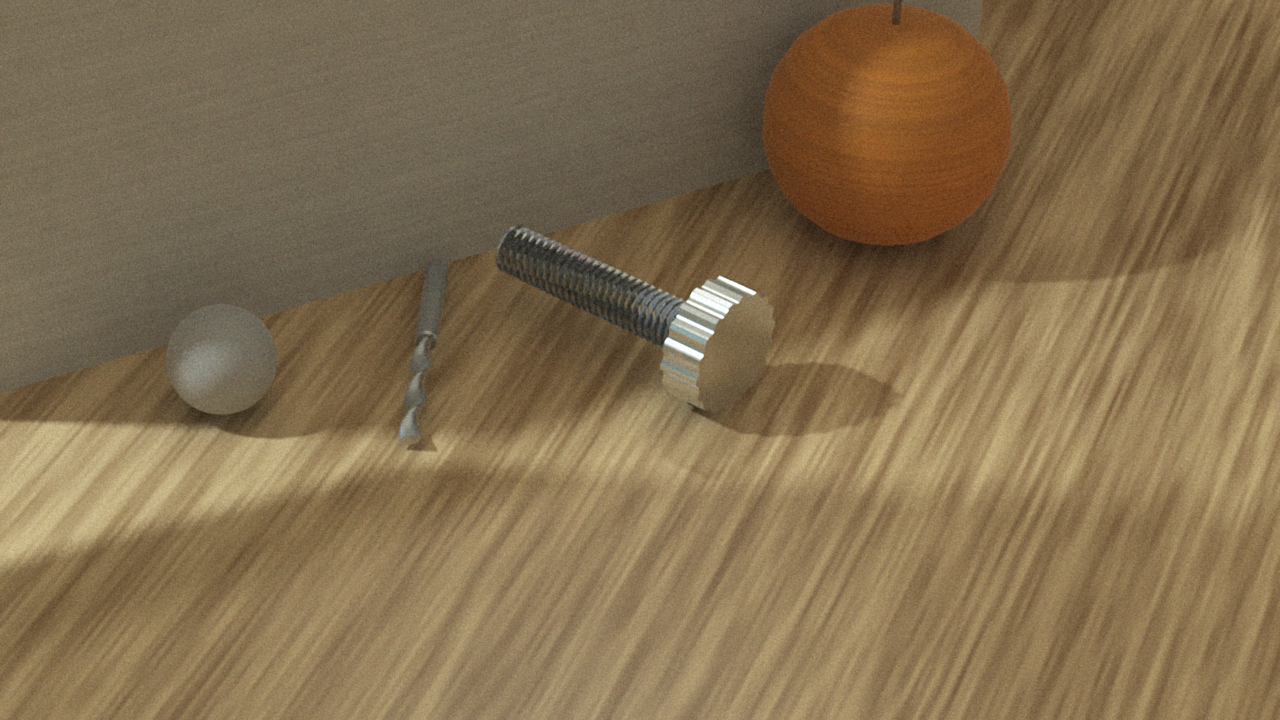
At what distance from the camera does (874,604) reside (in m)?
0.94

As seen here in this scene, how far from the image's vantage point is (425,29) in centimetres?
102.2

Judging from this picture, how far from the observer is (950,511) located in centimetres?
97.6

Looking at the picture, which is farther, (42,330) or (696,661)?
(42,330)

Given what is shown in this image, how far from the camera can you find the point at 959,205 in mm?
1064

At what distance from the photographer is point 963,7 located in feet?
3.73

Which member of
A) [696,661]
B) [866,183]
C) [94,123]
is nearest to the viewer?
[696,661]

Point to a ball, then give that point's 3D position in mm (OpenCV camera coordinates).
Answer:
[221, 359], at (-120, 0, 981)

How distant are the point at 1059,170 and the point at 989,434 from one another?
156mm

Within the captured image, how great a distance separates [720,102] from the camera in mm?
1101

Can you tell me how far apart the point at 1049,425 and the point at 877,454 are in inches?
2.16

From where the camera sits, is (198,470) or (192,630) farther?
(198,470)

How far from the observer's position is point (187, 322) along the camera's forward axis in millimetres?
989

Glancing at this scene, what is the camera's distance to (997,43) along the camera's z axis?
47.41 inches

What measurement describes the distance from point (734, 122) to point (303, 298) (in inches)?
6.20

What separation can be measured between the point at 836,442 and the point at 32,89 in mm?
253

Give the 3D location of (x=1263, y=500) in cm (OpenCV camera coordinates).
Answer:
(18.0, 4.1, 98.6)

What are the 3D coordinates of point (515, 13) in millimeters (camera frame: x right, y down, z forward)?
(-38, -105, 1037)
